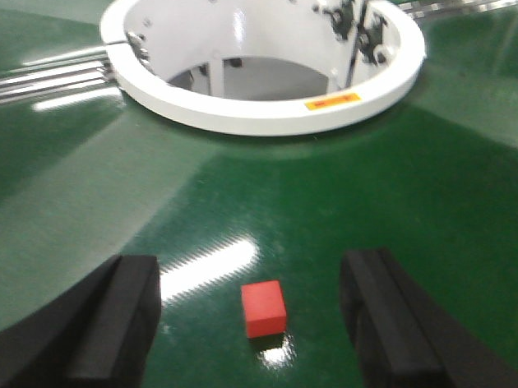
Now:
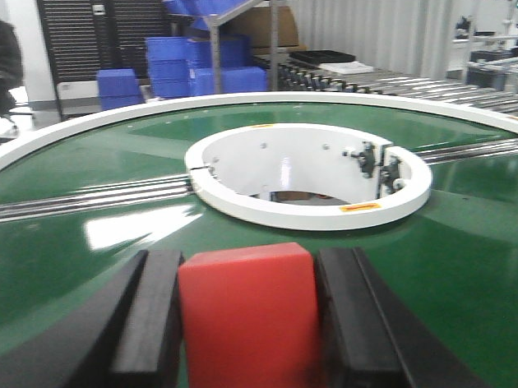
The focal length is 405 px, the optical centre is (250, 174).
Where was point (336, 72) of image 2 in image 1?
out of view
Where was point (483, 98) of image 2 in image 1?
out of view
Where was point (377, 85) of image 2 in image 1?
out of view
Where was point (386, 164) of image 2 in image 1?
[366, 25]
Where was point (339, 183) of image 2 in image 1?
[306, 47]
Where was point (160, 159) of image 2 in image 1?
[71, 25]
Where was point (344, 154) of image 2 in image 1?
[315, 8]
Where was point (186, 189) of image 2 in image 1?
[102, 73]
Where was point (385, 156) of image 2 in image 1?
[366, 13]
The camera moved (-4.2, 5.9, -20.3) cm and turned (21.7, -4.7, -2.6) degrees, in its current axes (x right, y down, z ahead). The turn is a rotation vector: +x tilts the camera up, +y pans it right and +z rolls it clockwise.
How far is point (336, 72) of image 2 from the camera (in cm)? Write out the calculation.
In image 1: out of view, so can't triangulate
Estimated depth ≈ 279.9 cm
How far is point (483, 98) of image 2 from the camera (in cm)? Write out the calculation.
In image 1: out of view, so can't triangulate
Estimated depth ≈ 195.6 cm
